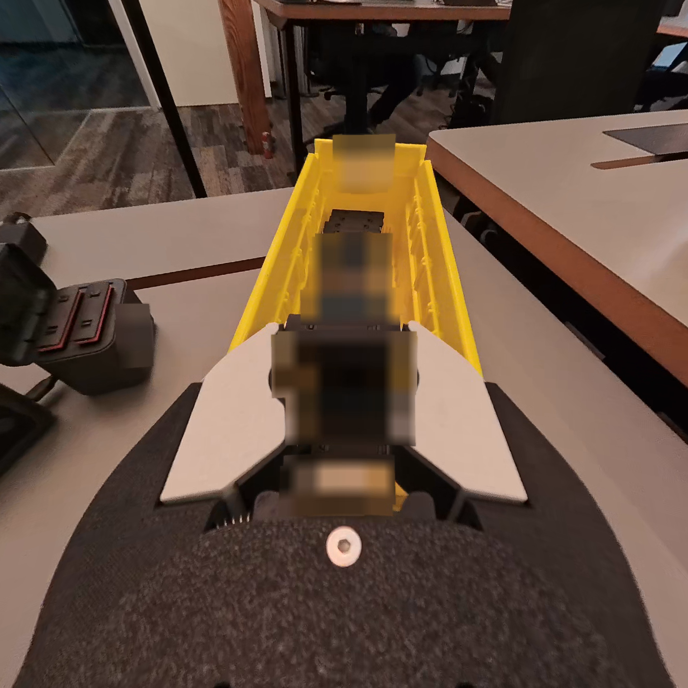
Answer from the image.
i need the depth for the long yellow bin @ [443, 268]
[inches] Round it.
7 inches
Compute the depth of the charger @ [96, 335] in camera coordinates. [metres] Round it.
0.19 metres
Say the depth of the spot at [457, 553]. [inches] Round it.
2 inches
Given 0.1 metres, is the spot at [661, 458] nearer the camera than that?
Nope
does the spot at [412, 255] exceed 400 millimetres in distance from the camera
Nope
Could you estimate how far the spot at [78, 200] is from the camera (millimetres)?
1755 millimetres
